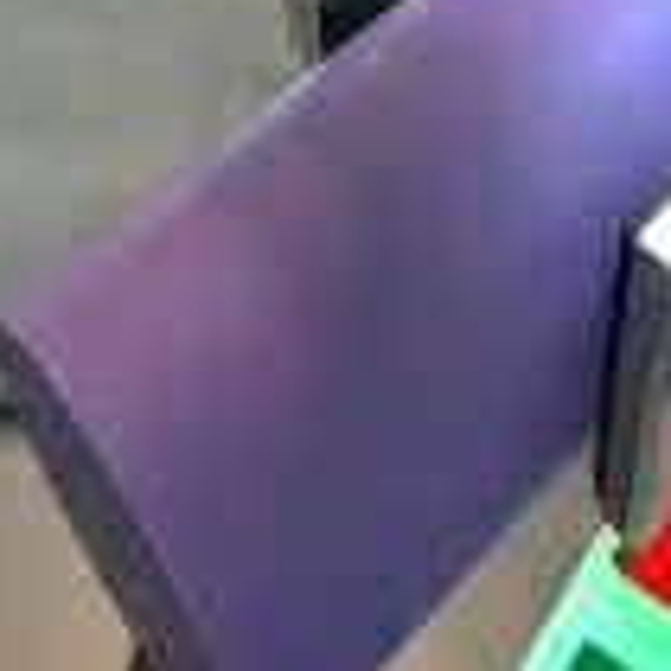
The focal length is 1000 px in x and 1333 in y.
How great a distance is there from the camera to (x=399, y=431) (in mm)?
106

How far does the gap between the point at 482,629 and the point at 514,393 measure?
319mm

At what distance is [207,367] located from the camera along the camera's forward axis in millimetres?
102

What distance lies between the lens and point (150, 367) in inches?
4.02

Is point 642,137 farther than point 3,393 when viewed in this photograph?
No

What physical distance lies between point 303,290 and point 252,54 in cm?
43.9

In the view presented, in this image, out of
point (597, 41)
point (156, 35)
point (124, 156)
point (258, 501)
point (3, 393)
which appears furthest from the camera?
point (156, 35)

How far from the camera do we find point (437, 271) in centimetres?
10.9

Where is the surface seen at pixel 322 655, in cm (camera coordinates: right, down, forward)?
(-0.1, 2.6, 10.6)

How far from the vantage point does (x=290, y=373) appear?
103mm

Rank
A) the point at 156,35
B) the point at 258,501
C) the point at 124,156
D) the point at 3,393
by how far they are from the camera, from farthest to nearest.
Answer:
the point at 156,35
the point at 124,156
the point at 3,393
the point at 258,501

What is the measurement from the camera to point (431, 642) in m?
0.397

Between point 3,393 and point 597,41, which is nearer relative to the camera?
point 597,41

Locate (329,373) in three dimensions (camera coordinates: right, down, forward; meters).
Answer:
(0.000, 0.003, 0.104)

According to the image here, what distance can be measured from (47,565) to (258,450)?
26.8 centimetres

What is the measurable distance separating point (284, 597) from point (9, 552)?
0.267m

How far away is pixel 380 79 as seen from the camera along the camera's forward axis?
0.393ft

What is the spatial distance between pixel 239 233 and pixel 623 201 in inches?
1.77

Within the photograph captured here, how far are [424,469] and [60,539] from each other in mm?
276

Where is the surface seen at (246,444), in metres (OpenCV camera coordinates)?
(-0.009, 0.008, 0.101)

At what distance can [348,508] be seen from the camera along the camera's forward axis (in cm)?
10.4

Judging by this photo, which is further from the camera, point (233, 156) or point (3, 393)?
point (3, 393)

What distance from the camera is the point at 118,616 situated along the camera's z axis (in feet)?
1.118
